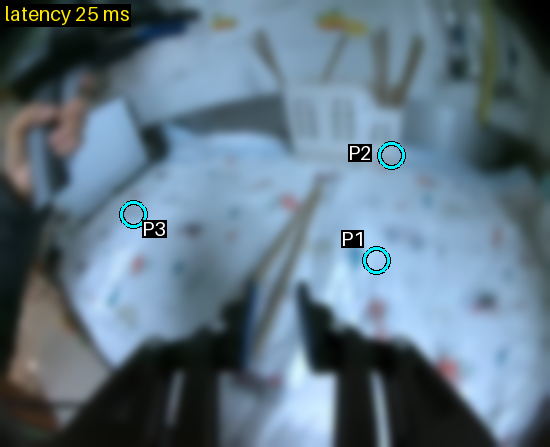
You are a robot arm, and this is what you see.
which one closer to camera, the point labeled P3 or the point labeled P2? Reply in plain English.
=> The point labeled P2, it seems.
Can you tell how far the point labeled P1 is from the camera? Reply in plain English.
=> Estimated at 0.196 m.
